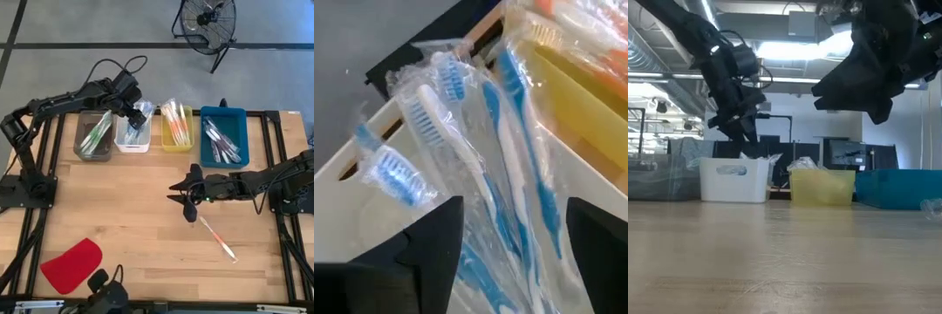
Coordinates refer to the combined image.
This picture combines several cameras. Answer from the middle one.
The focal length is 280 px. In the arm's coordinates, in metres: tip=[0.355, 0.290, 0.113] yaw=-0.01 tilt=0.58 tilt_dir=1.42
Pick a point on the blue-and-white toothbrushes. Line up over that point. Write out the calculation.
Blue-and-white toothbrushes: pixel (510, 161)
Going straight down, the gripper lands at: (500, 213)
Gap right in the picture ≈ 0.005 m
Gap up in the picture ≈ 0.027 m
Picture right, in the arm's axes = (cos(yaw), sin(yaw)) = (cos(-0.01), sin(-0.01)) = (1.000, -0.010)
Picture up, in the arm's axes = (-sin(yaw), cos(yaw)) = (0.010, 1.000)
Move = gap right * picture right + gap up * picture up = 0.005 * (1.000, -0.010) + 0.027 * (0.010, 1.000) = (0.005, 0.027) m
Target = tip + move = (0.355, 0.290) + (0.005, 0.027) = (0.360, 0.317) m
Distance to move = sqrt(0.005^2 + 0.027^2) = 0.027 m
Lined up to begin with (within 0.02 m)? 0.027 >= 0.02, so no
